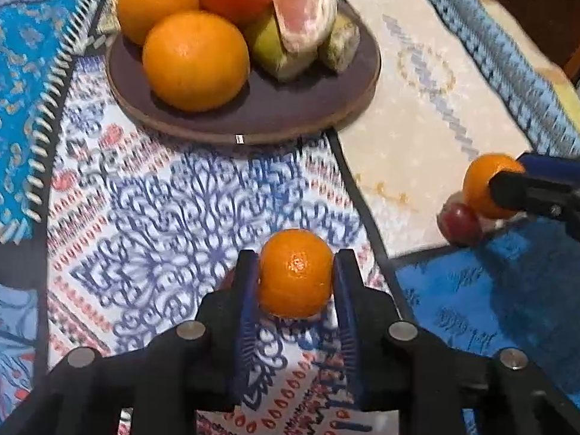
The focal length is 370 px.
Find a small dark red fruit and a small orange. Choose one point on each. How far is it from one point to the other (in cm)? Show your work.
Small dark red fruit: at (461, 223), depth: about 18.2 cm
Small orange: at (297, 274), depth: about 12.6 cm
Gap across the image: about 8.8 cm
Depth gap = 18.2 - 12.6 = 5.6 cm
Total distance = sqrt(gap across the image^2 + depth gap^2) = sqrt(8.8^2 + 5.6^2) = 10.4 cm
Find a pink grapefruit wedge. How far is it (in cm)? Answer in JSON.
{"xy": [304, 1], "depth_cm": 21.9}
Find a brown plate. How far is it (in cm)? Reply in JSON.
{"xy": [298, 118], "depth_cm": 21.6}
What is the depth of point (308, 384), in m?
0.134
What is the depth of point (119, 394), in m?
0.061
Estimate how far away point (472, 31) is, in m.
0.338
